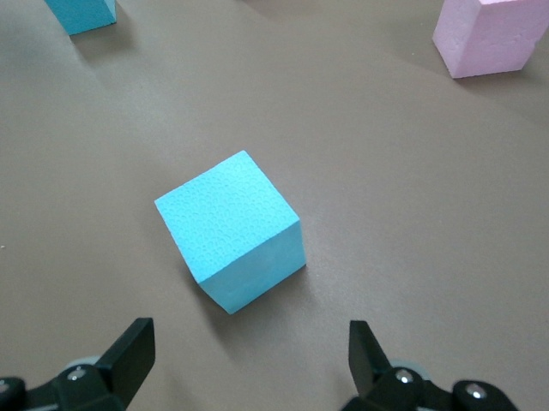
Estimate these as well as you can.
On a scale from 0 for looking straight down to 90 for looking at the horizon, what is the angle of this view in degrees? 31 deg.
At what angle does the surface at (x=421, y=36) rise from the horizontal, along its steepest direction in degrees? 0 deg.
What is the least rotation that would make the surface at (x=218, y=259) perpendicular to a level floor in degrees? 89 deg.
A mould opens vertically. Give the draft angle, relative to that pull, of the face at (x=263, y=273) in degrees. 1 deg.
